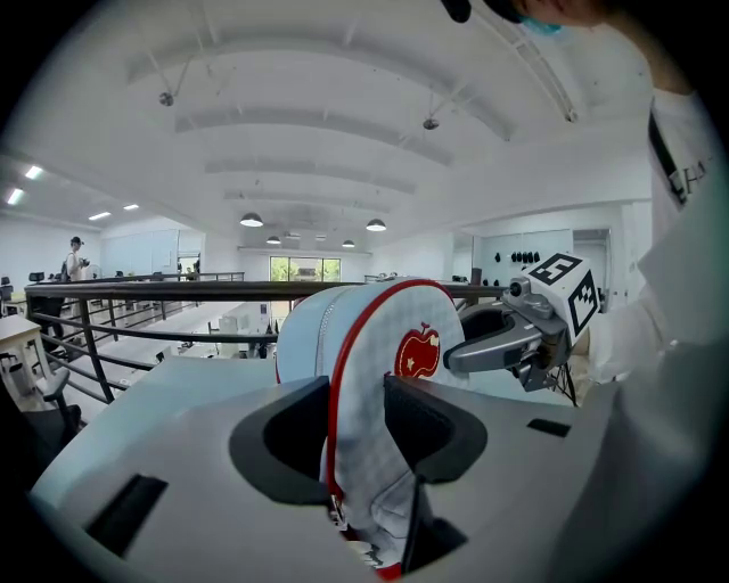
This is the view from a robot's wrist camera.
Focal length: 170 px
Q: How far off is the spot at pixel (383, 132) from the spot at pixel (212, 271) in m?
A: around 6.34 m
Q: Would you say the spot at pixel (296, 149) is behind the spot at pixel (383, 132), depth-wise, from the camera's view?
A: yes
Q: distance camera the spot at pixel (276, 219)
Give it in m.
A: around 6.39 m
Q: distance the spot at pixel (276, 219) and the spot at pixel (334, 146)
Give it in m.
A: around 4.47 m
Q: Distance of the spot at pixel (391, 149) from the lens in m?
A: around 3.14 m
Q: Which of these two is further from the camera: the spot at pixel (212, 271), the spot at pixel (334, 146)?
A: the spot at pixel (212, 271)
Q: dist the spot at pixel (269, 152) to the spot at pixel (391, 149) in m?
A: around 2.79 m
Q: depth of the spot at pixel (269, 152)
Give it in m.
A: around 3.03 m
